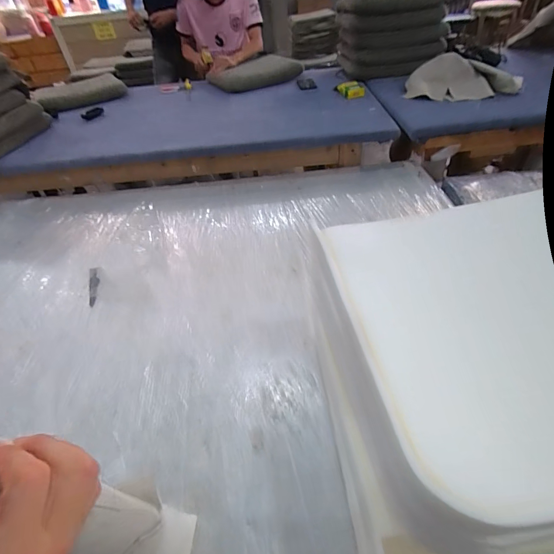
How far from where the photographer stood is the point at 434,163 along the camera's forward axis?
1.254 m

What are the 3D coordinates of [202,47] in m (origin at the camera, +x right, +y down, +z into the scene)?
(-0.429, -1.324, 1.914)

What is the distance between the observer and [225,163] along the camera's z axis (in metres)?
1.294

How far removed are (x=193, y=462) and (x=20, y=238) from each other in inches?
39.42

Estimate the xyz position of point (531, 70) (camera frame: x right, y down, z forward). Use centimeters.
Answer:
(107.7, -87.7, 140.7)

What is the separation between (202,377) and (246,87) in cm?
160.0

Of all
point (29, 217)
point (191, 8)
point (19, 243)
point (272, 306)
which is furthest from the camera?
point (191, 8)

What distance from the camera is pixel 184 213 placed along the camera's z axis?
45.90 inches

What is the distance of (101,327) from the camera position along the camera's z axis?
0.798 meters

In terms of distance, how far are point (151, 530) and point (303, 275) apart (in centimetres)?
57.6

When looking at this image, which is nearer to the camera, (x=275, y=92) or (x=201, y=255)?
(x=201, y=255)

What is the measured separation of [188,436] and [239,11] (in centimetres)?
229.7

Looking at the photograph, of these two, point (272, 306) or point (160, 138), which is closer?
point (272, 306)

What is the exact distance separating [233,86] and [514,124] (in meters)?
1.340

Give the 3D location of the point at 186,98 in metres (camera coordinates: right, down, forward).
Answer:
(-0.474, -0.935, 1.738)

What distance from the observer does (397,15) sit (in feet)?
4.760

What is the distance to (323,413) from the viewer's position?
1.939 ft

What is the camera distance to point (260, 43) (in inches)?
81.34

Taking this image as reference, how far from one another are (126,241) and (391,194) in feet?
2.863

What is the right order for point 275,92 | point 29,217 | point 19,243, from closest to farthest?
point 19,243 < point 29,217 < point 275,92

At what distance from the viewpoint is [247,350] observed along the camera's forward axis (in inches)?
28.40

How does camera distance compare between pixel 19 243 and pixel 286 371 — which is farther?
pixel 19 243

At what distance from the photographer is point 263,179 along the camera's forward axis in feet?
4.182
